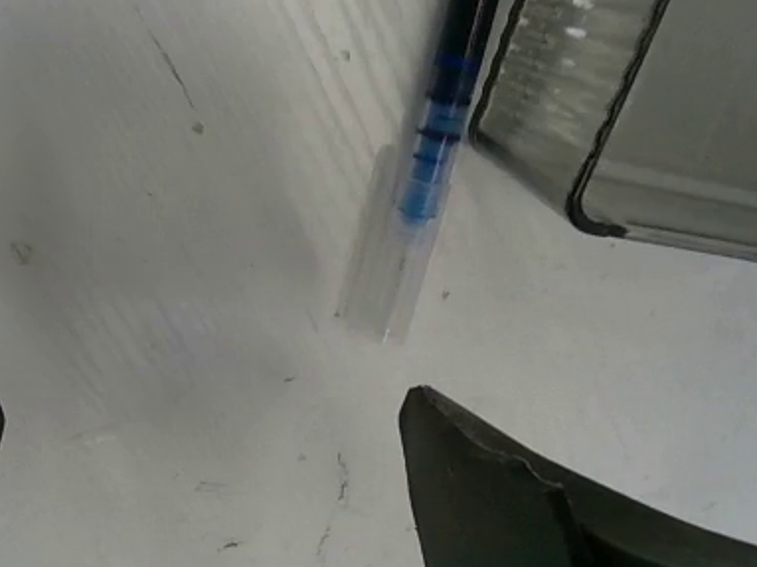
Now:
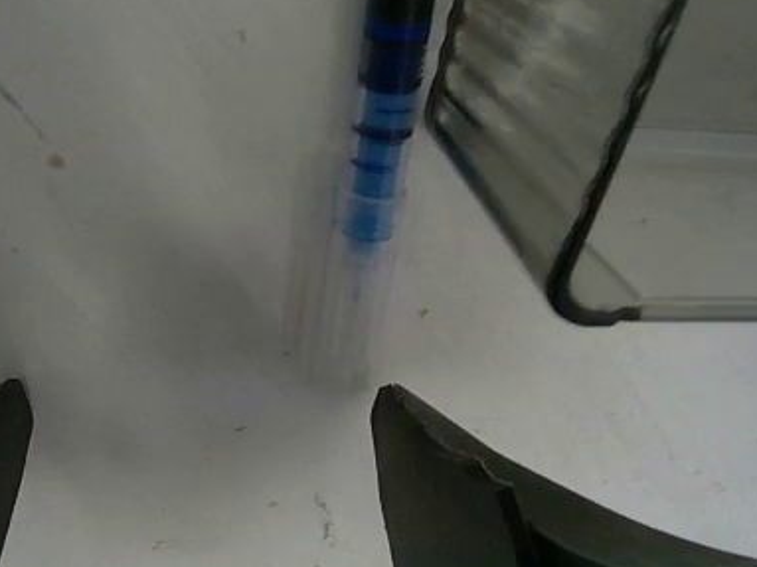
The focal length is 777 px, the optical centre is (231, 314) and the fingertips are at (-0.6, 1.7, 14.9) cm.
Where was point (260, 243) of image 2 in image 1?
[335, 212]
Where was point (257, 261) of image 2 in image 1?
[331, 227]
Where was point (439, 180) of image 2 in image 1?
[472, 186]
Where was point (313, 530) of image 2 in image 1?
[331, 489]
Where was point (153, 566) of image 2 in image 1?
[189, 508]
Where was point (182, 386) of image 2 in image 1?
[250, 332]
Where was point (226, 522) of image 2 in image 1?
[259, 471]
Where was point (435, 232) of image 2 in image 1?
[464, 226]
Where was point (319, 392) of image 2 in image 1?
[356, 351]
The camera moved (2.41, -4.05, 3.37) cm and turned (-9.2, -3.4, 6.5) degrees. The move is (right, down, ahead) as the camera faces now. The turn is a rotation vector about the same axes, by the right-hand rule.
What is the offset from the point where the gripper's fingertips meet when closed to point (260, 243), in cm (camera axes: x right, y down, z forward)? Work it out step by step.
Match in image 1: (335, 212)
Lens distortion: small
Corrected for the turn = (335, 212) rotated by (9.2, 3.4, -6.5) degrees = (367, 65)
Shift in y = 65 - 243 = -178 px
Pixels from centre = 65 - 314 = -249 px
Depth = (focal length * move down - pixels from centre * move ahead) / shift = (777 * (-4.05) - (-249) * 3.37) / (-178) = (-3146.85 - (-839.13)) / (-178) = -2307.72 / (-178) = 13.0 cm
Right of the camera = (x - centre x) * depth / focal length = (260 - 231) * 13.0 / 777 = 0.5 cm
Down from the camera = (y - centre y) * depth / focal length = (243 - 314) * 13.0 / 777 = -1.2 cm
From the fingertips = (right, down, depth) - fingertips = (0.5, -1.2, 13.0) - (-0.6, 1.7, 14.9) = (1.1, -2.9, -1.9) cm
Between the fingers? no
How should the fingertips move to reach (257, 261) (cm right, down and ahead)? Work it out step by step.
Match in image 1: (331, 227)
Lens distortion: small
Corrected for the turn = (331, 227) rotated by (9.2, 3.4, -6.5) degrees = (364, 82)
Shift in y = 82 - 261 = -179 px
Pixels from centre = 82 - 314 = -232 px
Depth = (focal length * move down - pixels from centre * move ahead) / shift = (777 * (-4.05) - (-232) * 3.37) / (-179) = (-3146.85 - (-781.84)) / (-179) = -2365.01 / (-179) = 13.2 cm
Right of the camera = (x - centre x) * depth / focal length = (257 - 231) * 13.2 / 777 = 0.4 cm
Down from the camera = (y - centre y) * depth / focal length = (261 - 314) * 13.2 / 777 = -0.9 cm
From the fingertips = (right, down, depth) - fingertips = (0.4, -0.9, 13.2) - (-0.6, 1.7, 14.9) = (1.0, -2.6, -1.7) cm
Between the fingers? no
